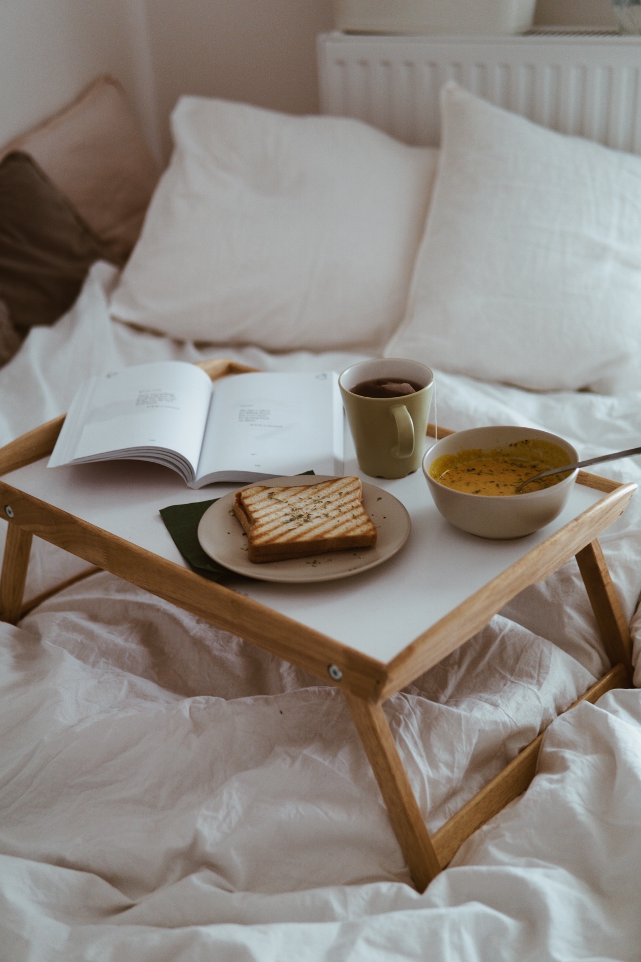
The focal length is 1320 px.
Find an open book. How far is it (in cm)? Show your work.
Position in the image: (207, 421)
Edges: (65, 419), (340, 427)
Size in pixels = √((340 − 65)² + (427 − 419)²) = 275 px
Actual size ≈ 31.3 cm
Depth = focal length × actual size ÷ size in pixels = 1320 × 31.3 ÷ 275 = 150.2 cm
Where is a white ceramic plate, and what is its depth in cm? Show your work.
Position in the image: (312, 567)
Edges: (200, 544), (408, 534)
Size in pixels = √((408 − 200)² + (544 − 534)²) = 208 px
Actual size ≈ 20.0 cm
Depth = focal length × actual size ÷ size in pixels = 1320 × 20.0 ÷ 208 = 126.9 cm
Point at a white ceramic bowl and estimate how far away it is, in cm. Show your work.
Position in the image: (503, 506)
Edges: (422, 471), (565, 502)
Size in pixels = √((565 − 422)² + (502 − 471)²) = 146 px
Actual size ≈ 13.8 cm
Depth = focal length × actual size ÷ size in pixels = 1320 × 13.8 ÷ 146 = 124.8 cm
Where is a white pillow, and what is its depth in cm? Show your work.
Position in the image: (279, 230)
Edges: (132, 256), (426, 207)
Size in pixels = √((426 − 132)² + (256 − 207)²) = 298 px
Actual size ≈ 47.2 cm
Depth = focal length × actual size ÷ size in pixels = 1320 × 47.2 ÷ 298 = 209.1 cm
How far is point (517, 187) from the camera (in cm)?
193.8
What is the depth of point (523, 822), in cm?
121.8
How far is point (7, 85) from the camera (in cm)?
225.5
